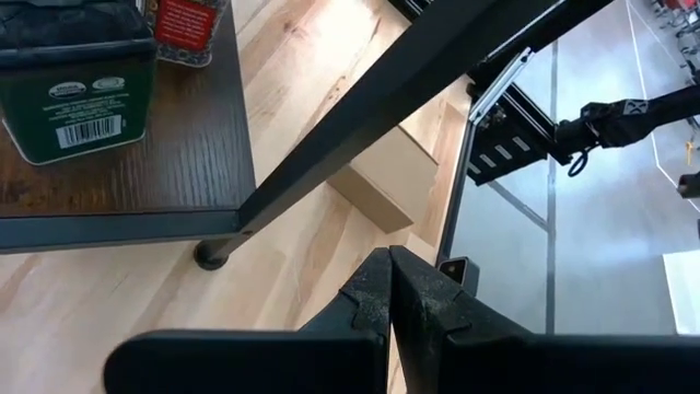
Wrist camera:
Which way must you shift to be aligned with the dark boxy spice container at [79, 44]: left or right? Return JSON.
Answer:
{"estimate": "left"}
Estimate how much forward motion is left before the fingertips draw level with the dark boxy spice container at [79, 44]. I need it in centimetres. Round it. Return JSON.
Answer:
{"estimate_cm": 6}
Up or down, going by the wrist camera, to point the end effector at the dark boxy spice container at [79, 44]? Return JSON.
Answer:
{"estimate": "up"}
